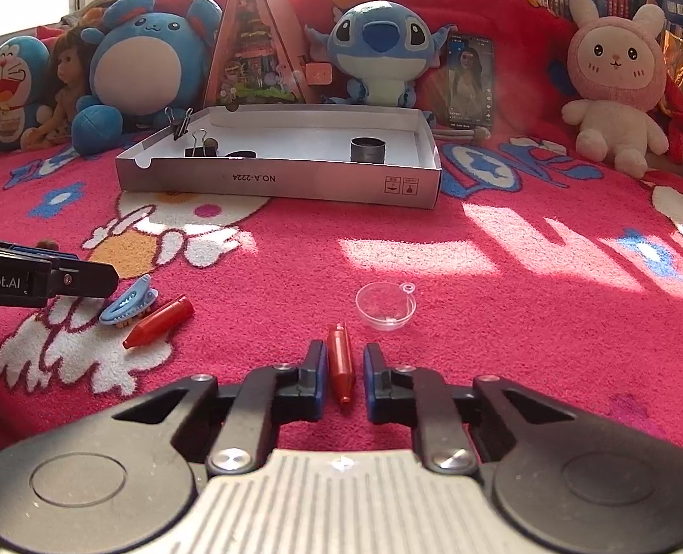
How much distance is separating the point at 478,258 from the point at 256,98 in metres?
0.43

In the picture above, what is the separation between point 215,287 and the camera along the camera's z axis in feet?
0.73

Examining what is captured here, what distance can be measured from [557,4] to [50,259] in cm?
73.9

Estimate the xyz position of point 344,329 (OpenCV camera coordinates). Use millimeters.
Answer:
(1, 25, 180)

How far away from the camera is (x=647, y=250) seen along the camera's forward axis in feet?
0.83

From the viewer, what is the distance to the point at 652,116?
401mm

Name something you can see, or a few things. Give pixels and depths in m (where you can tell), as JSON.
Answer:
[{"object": "clear plastic half-shell", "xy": [385, 307]}, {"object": "red crayon", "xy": [339, 360], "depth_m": 0.161}]

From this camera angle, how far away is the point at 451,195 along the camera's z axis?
0.33 metres

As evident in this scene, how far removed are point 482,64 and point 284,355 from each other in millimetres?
543

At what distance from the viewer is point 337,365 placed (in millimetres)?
160

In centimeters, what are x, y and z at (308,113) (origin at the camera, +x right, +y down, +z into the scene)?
(-4.5, -22.1, 48.0)

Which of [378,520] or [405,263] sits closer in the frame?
[378,520]

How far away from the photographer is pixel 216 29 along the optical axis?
469 millimetres

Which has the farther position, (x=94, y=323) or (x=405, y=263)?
(x=405, y=263)

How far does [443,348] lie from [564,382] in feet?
0.21

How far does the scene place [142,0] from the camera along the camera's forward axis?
1.362 feet

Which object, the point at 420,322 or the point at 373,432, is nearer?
the point at 373,432

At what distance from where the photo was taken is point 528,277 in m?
0.23
